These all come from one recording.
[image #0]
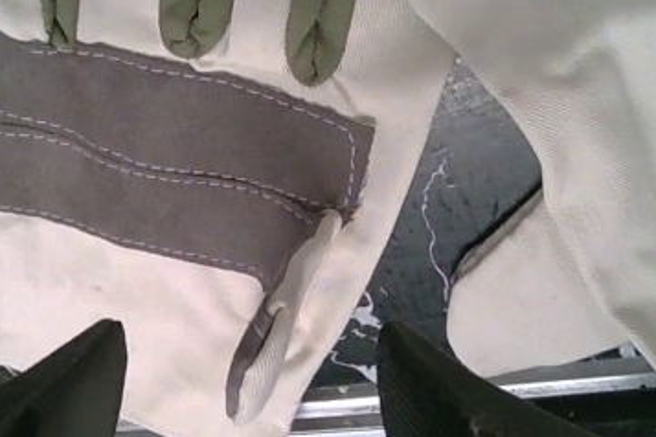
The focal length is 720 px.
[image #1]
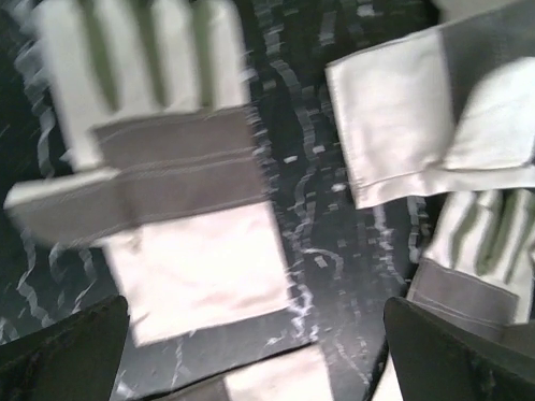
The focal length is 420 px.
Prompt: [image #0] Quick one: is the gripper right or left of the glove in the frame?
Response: right

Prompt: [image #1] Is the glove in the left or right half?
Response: left

